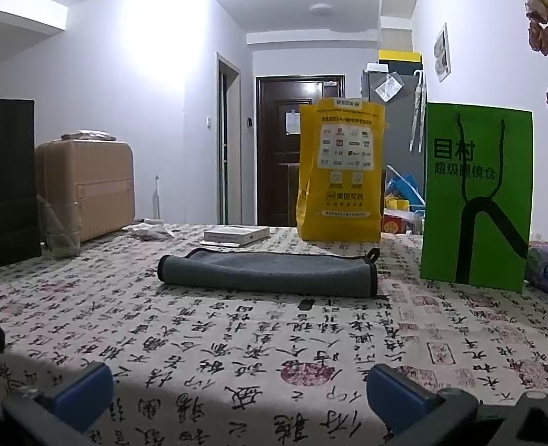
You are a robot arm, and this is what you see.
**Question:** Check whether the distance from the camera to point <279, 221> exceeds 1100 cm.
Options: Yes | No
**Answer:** No

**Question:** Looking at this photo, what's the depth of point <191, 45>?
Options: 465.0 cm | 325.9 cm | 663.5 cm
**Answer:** 325.9 cm

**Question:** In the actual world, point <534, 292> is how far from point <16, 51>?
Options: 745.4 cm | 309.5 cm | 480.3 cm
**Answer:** 480.3 cm

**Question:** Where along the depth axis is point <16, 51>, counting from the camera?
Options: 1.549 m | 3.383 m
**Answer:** 3.383 m

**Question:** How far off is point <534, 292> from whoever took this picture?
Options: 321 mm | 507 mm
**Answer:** 507 mm

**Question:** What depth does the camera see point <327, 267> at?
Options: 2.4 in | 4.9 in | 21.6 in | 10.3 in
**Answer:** 21.6 in

